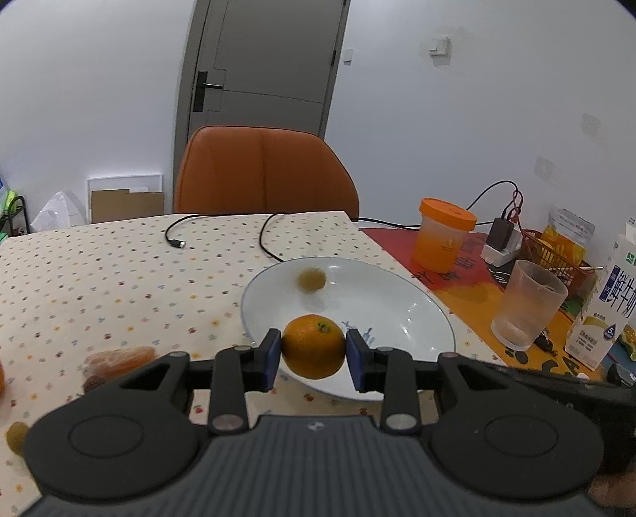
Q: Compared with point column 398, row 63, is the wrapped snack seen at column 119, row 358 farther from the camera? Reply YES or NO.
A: NO.
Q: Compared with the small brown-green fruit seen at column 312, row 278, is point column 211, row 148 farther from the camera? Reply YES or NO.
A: YES.
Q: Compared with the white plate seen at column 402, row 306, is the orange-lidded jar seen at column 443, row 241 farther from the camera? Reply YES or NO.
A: YES.
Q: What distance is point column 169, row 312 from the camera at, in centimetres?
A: Roughly 27.6 centimetres.
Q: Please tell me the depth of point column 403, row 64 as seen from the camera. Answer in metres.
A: Roughly 1.032 metres.
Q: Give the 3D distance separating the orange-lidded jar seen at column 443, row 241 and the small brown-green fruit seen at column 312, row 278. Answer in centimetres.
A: Roughly 24.8 centimetres.
